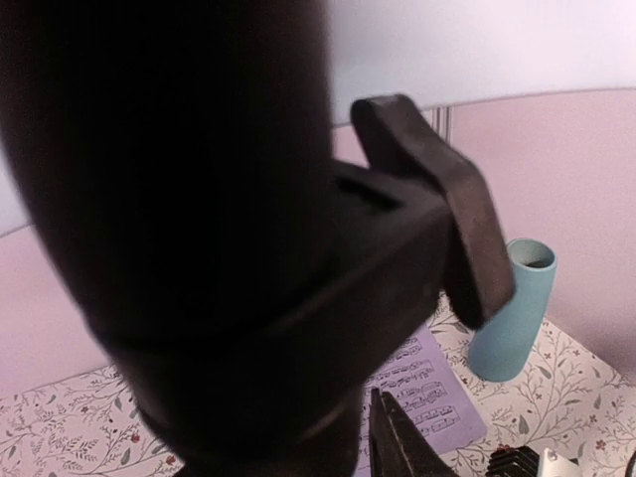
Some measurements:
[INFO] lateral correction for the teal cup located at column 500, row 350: Right.
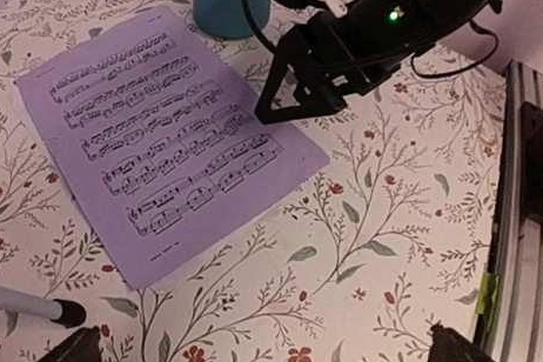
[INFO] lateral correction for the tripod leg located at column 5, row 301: Left.
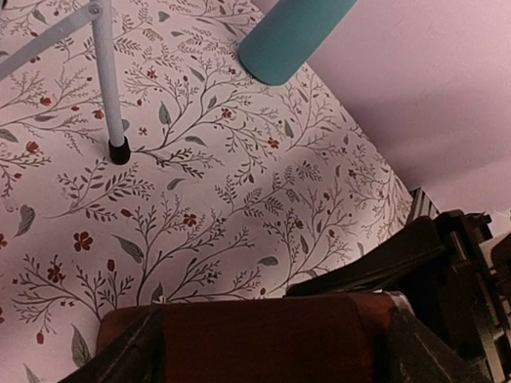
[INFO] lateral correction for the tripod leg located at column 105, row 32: Left.
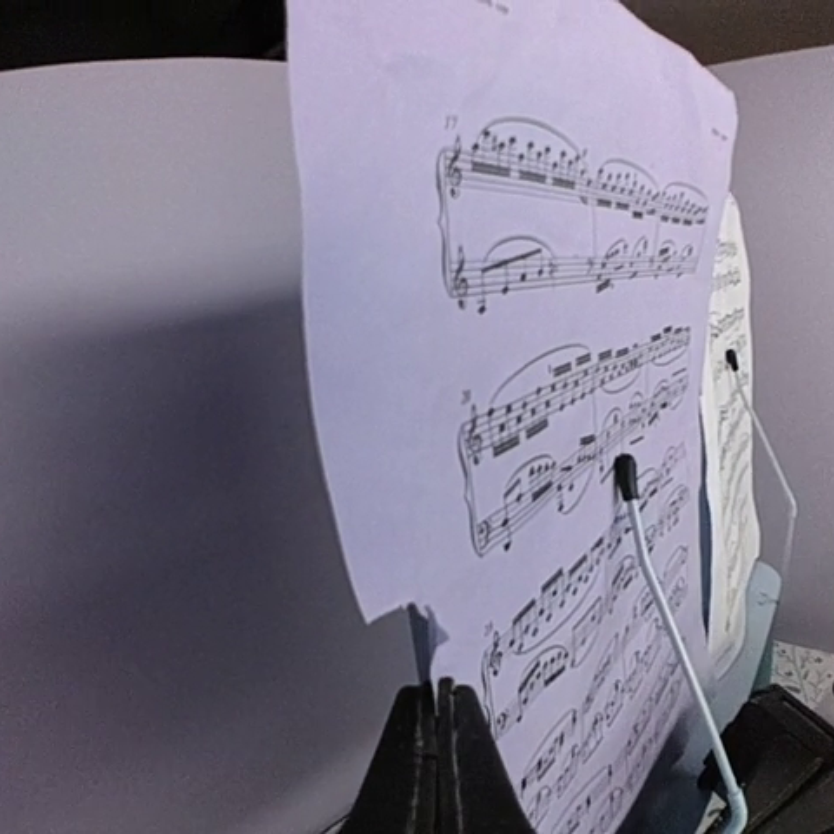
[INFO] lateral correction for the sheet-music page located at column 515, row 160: Right.
